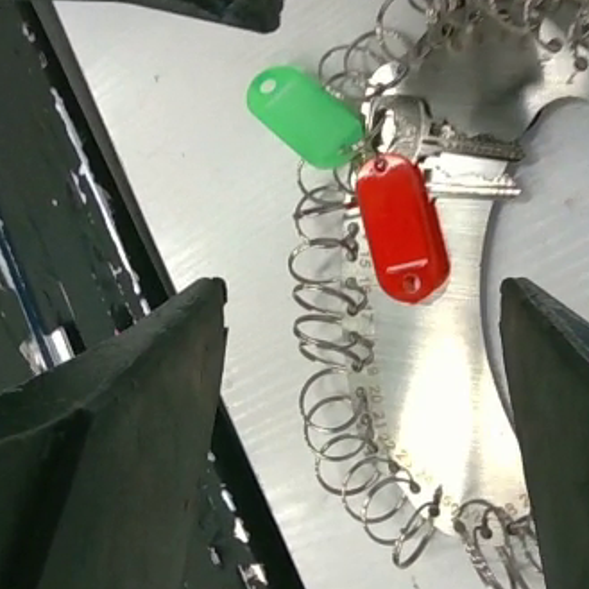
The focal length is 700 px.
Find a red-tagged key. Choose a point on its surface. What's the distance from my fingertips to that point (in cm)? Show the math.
Where the fingertips would meet: pixel (363, 291), depth ≈ 14.9 cm
Red-tagged key: pixel (398, 210), depth ≈ 22.5 cm
Forward = object depth - fingertip depth = 22.5 - 14.9 = 7.6 cm
Right of the fingertips ≈ 1.0 cm
Down from the fingertips ≈ -1.7 cm
Total distance = √(forward² + right² + down²) = √(7.6² + 1.0² + (-1.7)²) = 7.9 cm
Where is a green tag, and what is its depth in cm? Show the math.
Position in the image: (287, 101)
Edges: (282, 141), (324, 92)
Apparent size = √((324 - 282)² + (141 - 92)²) = 65 px
Real size ≈ 2.1 cm
Distance from the camera = focal length · real size / apparent size = 700 · 2.1 / 65 = 22.6 cm
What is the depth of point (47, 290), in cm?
30.0
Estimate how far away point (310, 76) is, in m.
0.246
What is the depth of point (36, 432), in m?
0.069
